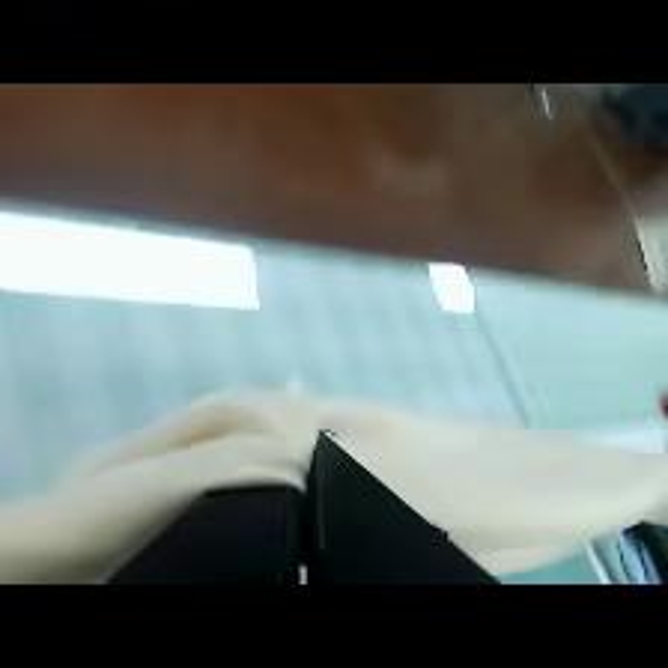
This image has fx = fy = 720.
<question>How far away from the viewer does the point at (472, 338) sit?</question>
<answer>~1.044 meters.</answer>
<question>how far away is the point at (293, 344) from the camera in this shot</question>
<answer>~0.789 meters.</answer>
<question>The point at (293, 326) and the point at (138, 392): distance?</question>
<answer>~0.223 meters.</answer>
<question>How far into the scene is the point at (478, 317), counting from the camera?</question>
<answer>~1.081 meters.</answer>
<question>Who is nearer to the camera, the point at (138, 392) or the point at (329, 302)?</question>
<answer>The point at (138, 392).</answer>
<question>Could you tell me how far apart the point at (472, 338) and the point at (329, 302) really are?</question>
<answer>~0.284 meters.</answer>
